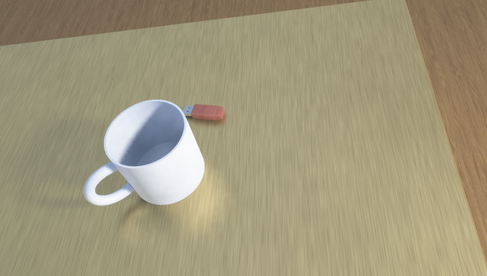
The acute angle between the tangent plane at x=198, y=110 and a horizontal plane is 0 deg.
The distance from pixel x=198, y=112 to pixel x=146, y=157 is 7.5 centimeters.
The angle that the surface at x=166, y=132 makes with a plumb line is 1 deg.
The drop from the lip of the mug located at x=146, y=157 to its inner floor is 6.5 centimeters.
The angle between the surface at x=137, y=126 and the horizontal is 89 deg.
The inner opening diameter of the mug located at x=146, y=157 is 7.5 centimeters.
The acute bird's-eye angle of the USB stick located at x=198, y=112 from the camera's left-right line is 14 deg.
